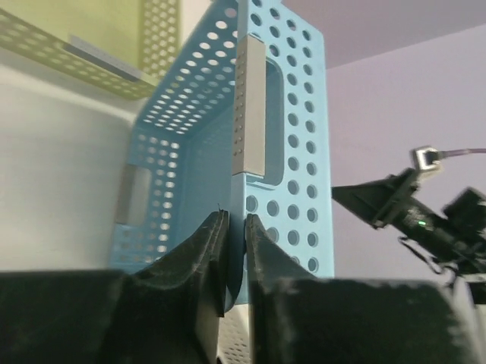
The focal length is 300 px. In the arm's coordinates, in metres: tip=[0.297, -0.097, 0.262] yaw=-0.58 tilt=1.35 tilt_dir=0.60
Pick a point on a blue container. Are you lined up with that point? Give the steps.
Blue container: pixel (184, 136)
Spot straight below the gripper: (12, 232)
Offset right in the picture: about 0.116 m
Offset up in the picture: about 0.118 m
Picture right, in the arm's axes = (cos(yaw), sin(yaw)) = (cos(-0.58), sin(-0.58)) = (0.836, -0.548)
Picture up, in the arm's axes = (-sin(yaw), cos(yaw)) = (0.548, 0.836)
Move = offset right * picture right + offset up * picture up = 0.116 * (0.836, -0.548) + 0.118 * (0.548, 0.836) = (0.162, 0.035) m
New position = tip + move = (0.297, -0.097) + (0.162, 0.035) = (0.459, -0.062) m
Distance to move = sqrt(0.162^2 + 0.035^2) = 0.166 m
Lined up (within 0.02 m)? 0.166 >= 0.02, so no
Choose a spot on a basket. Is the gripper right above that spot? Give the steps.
Basket: pixel (115, 45)
Spot straight below the gripper: (12, 232)
Offset right in the picture: about 0.077 m
Offset up in the picture: about 0.261 m
Picture right, in the arm's axes = (cos(yaw), sin(yaw)) = (cos(-0.58), sin(-0.58)) = (0.836, -0.548)
Picture up, in the arm's axes = (-sin(yaw), cos(yaw)) = (0.548, 0.836)
Move = offset right * picture right + offset up * picture up = 0.077 * (0.836, -0.548) + 0.261 * (0.548, 0.836) = (0.207, 0.176) m
New position = tip + move = (0.297, -0.097) + (0.207, 0.176) = (0.504, 0.079) m
Distance to move = sqrt(0.207^2 + 0.176^2) = 0.272 m
Lined up (within 0.02 m)? 0.272 >= 0.02, so no
